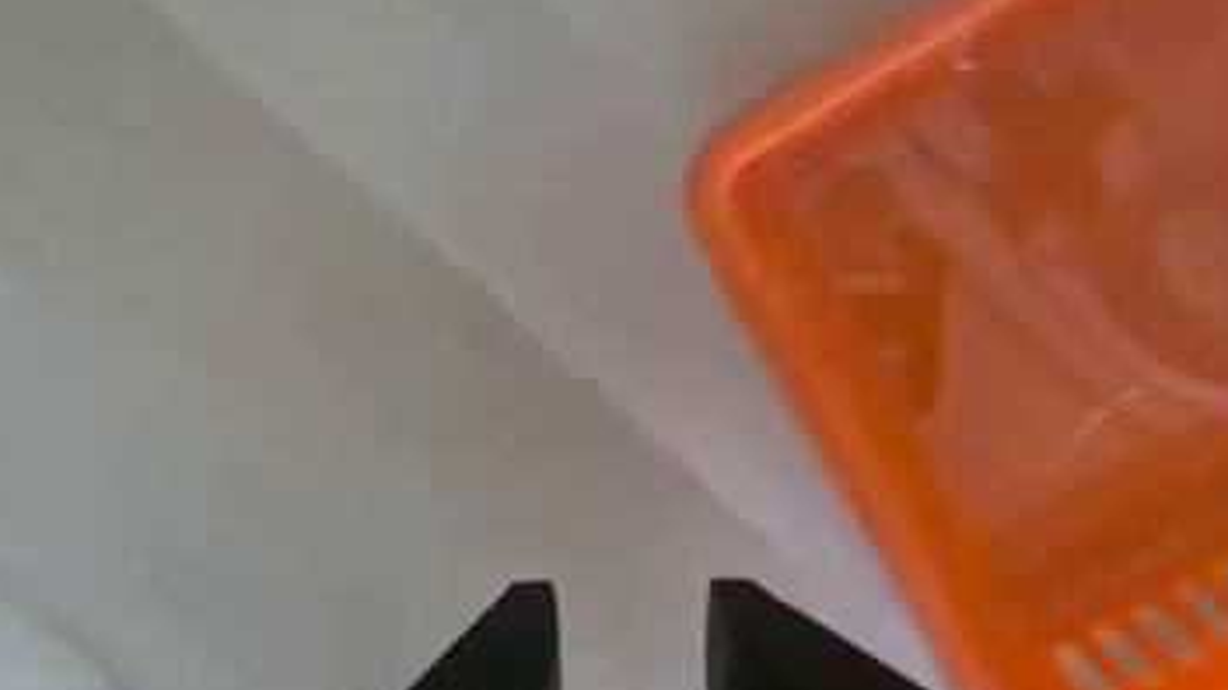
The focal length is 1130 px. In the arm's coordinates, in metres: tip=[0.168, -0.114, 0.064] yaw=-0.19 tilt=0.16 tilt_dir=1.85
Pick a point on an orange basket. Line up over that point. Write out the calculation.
Orange basket: pixel (1184, 243)
Where the gripper would land: (641, 457)
Offset right in the picture ≈ 0.082 m
Offset up in the picture ≈ 0.036 m
Picture right, in the arm's axes = (cos(yaw), sin(yaw)) = (cos(-0.19), sin(-0.19)) = (0.982, -0.189)
Picture up, in the arm's axes = (-sin(yaw), cos(yaw)) = (0.189, 0.982)
Move = offset right · picture right + offset up · picture up = 0.082 · (0.982, -0.189) + 0.036 · (0.189, 0.982) = (0.087, 0.020) m
Goal = tip + move = (0.168, -0.114) + (0.087, 0.020) = (0.255, -0.094) m
Distance to move = √(0.087² + 0.020²) = 0.089 m
Lined up already (within 0.02 m)? 0.089 ≥ 0.02, so no
